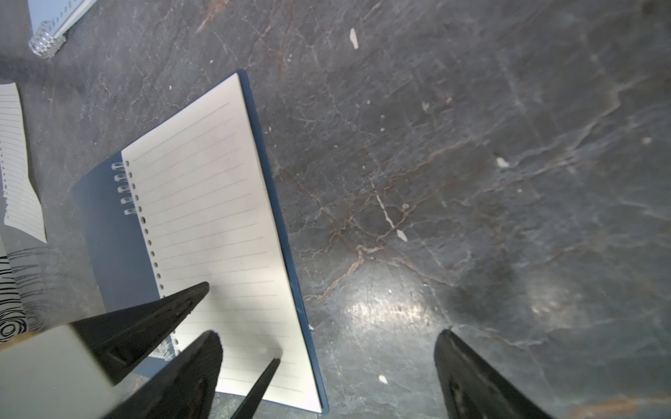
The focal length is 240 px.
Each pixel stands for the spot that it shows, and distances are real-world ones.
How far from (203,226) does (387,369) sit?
0.153 meters

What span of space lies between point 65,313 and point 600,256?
1.917ft

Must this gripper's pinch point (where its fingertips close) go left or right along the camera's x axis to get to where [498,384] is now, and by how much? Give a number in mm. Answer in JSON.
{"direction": "right", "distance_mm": 47}

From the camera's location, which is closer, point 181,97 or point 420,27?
point 420,27

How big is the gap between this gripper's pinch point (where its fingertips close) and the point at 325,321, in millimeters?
47

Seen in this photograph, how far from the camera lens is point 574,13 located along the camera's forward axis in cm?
7.7

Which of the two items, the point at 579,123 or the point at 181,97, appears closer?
the point at 579,123

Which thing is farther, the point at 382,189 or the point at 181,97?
the point at 181,97

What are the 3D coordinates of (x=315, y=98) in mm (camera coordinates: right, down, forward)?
(-7, -53, 122)

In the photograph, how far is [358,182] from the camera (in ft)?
0.390

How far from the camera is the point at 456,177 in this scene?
0.324 ft

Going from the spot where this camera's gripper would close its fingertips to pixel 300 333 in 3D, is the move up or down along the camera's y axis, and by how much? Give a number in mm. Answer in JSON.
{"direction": "down", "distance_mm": 25}

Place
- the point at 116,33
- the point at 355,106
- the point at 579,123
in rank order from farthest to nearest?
the point at 116,33
the point at 355,106
the point at 579,123

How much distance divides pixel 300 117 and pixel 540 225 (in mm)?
116

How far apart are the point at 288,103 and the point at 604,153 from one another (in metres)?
0.131

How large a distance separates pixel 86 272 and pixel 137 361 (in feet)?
0.758

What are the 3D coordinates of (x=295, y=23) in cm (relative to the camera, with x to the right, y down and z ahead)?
(-1.7, -8.9, 12.1)

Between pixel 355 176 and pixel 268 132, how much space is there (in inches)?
2.38

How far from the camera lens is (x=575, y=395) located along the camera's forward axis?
91mm

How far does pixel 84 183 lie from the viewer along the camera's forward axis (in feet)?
0.857

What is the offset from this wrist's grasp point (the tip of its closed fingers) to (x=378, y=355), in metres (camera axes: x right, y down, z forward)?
(0.027, 0.024, 0.033)

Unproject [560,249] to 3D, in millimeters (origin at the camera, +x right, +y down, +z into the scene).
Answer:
(86, 14, 87)

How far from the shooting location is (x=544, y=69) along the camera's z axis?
82 mm

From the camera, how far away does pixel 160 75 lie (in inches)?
6.96

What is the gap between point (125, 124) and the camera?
0.679 ft

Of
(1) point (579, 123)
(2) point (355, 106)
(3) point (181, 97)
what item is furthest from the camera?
(3) point (181, 97)

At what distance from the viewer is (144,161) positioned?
0.660 feet
